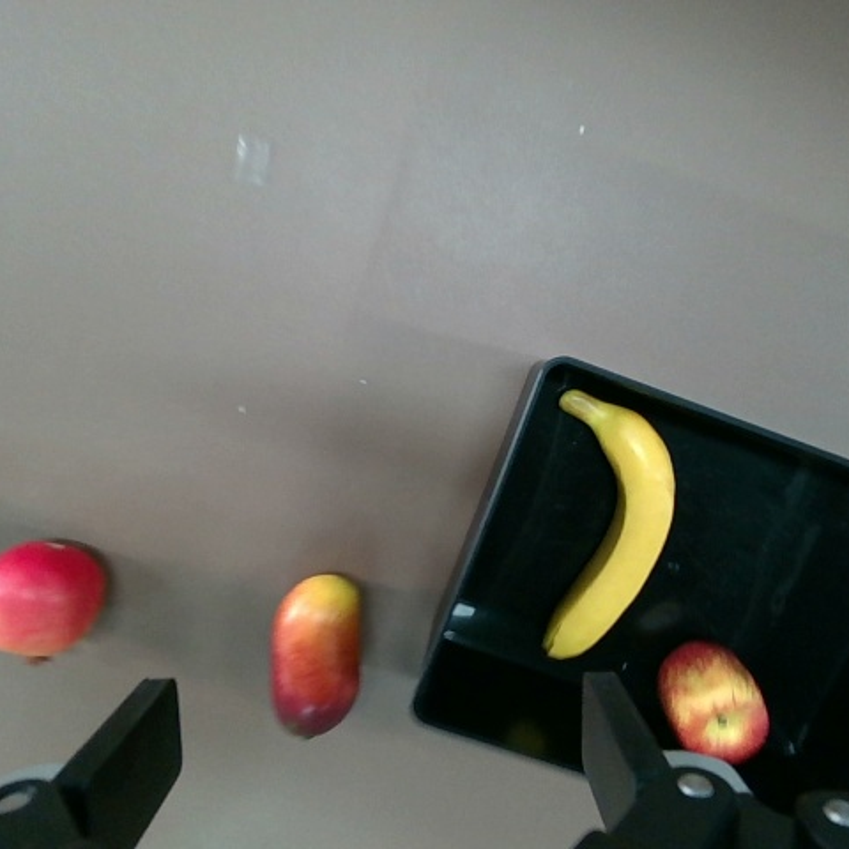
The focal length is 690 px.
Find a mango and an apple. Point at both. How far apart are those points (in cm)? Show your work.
Mango: at (317, 651), depth ≈ 46.8 cm
Apple: at (715, 703), depth ≈ 45.2 cm
Difference across the image ≈ 26.8 cm
Depth difference = 46.8 − 45.2 = 1.6 cm
Straight-line distance = √(difference across the image² + depth difference²) = √(26.8² + 1.6²) = 26.8 cm
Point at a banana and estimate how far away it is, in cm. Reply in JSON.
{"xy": [621, 522], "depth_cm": 46.1}
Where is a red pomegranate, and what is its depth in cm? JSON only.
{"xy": [36, 598], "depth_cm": 45.1}
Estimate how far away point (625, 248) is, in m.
0.46
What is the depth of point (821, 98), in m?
0.43
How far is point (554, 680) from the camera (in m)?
0.52
